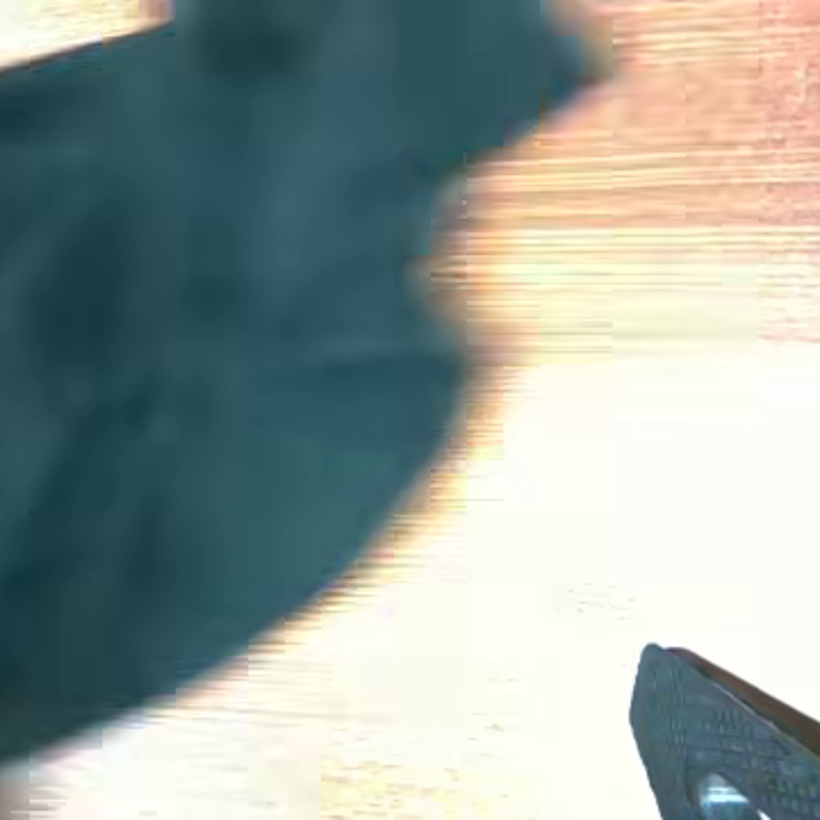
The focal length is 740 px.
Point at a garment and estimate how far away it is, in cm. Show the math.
Position in the image: (3, 342)
Opposite edges: (41, 59), (130, 709)
Size in the image = √((130 - 41)² + (709 - 59)²) = 656 px
Real size ≈ 25.1 cm
Depth = focal length · real size / size in the image = 740 · 25.1 / 656 = 28.3 cm
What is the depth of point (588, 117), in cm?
26.2
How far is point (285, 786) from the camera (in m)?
0.254
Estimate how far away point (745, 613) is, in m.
0.240
